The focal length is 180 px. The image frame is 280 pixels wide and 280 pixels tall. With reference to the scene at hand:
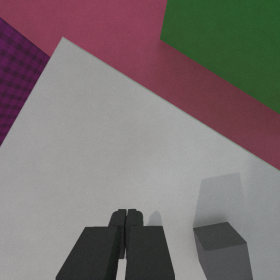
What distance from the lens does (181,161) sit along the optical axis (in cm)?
21.9

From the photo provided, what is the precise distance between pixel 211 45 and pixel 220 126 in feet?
1.16

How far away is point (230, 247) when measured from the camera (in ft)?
0.59

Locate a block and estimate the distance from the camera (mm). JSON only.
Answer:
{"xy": [222, 252], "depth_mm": 181}

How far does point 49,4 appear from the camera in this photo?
2.732 feet

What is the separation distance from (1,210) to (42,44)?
858mm

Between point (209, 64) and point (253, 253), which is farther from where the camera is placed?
point (209, 64)

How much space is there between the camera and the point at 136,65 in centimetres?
84.5

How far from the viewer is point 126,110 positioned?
216 mm

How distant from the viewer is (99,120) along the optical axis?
217 millimetres

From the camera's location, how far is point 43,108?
0.22 meters

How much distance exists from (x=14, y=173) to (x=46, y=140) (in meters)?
0.06

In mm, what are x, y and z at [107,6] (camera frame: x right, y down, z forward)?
(-148, -604, 831)

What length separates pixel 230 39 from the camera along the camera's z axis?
58.9 centimetres

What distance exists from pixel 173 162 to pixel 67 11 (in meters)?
0.94

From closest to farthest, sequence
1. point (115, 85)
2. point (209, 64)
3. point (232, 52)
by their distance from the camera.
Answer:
point (115, 85), point (232, 52), point (209, 64)

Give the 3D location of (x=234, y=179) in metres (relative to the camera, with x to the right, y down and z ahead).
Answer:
(0.112, 0.047, 0.219)

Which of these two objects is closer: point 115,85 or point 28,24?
point 115,85
